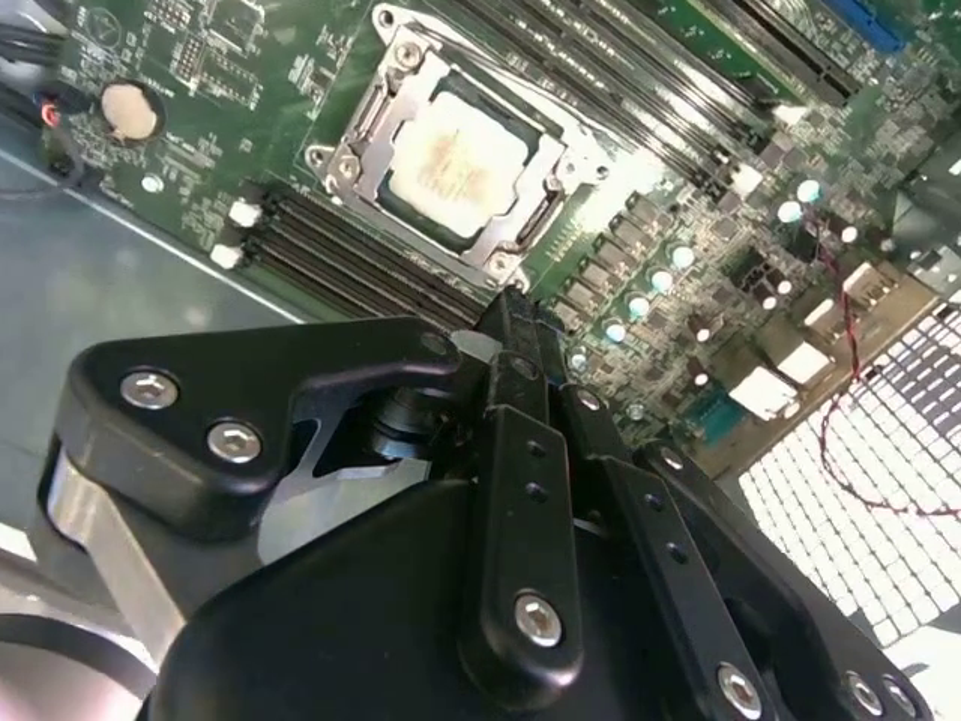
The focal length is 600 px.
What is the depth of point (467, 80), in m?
0.208
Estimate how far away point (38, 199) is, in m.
0.221
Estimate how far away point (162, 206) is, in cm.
24.2
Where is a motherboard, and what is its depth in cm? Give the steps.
Position in the image: (679, 168)
Edge pixels: (153, 224), (891, 224)
Size in the image = 891 − 153 = 738 px
Physical size ≈ 29.5 cm
Distance from the camera = focal length × physical size ÷ size in the image = 600 × 29.5 ÷ 738 = 24.0 cm
